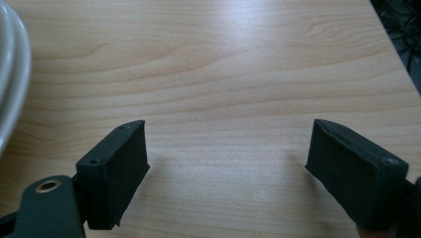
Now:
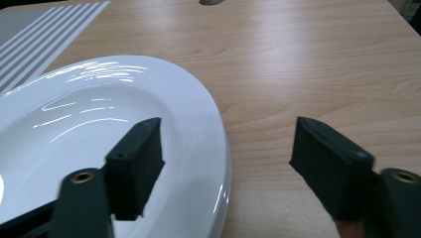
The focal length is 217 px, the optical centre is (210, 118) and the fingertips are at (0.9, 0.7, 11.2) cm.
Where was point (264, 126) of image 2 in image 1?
[136, 74]
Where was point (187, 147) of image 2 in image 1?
out of view
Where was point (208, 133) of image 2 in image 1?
out of view
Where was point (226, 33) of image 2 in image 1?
out of view
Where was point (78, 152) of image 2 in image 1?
out of view
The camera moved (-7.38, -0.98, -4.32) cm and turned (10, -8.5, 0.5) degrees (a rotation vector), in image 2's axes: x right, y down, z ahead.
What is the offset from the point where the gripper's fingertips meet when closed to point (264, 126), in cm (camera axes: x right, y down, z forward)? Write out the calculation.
In image 1: (136, 74)
Lens distortion: small
With the camera's turn undone = (136, 74) rotated by (-10, 8.5, -0.5) degrees = (171, 114)
Shift in x = 171 - 264 = -93 px
Pixels from centre = 171 - 210 = -39 px
Depth = (focal length * move right - pixels from centre * move ahead) / shift = (217 * (-7.38) - (-39) * (-4.32)) / (-93) = (-1601.46 - 168.48) / (-93) = -1769.94 / (-93) = 19.0 cm
Right of the camera = (x - centre x) * depth / focal length = (264 - 210) * 19.0 / 217 = 4.7 cm
Down from the camera = (y - centre y) * depth / focal length = (126 - 118) * 19.0 / 217 = 0.7 cm
From the fingertips = (right, down, depth) - fingertips = (4.7, 0.7, 19.0) - (0.9, 0.7, 11.2) = (3.8, 0.0, 7.8) cm
Would the fingertips close on that exact spot? no
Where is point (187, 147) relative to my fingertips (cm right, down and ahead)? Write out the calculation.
In image 1: out of view, so can't triangulate
Depth ~ 12.9 cm
Right of the camera = (x - centre x) * depth / focal length = (187 - 210) * 12.9 / 217 = -1.4 cm
Down from the camera = (y - centre y) * depth / focal length = (147 - 118) * 12.9 / 217 = 1.7 cm
From the fingertips = (right, down, depth) - fingertips = (-1.4, 1.7, 12.9) - (0.9, 0.7, 11.2) = (-2.3, 1.0, 1.7) cm
Would the fingertips close on that exact spot? maybe
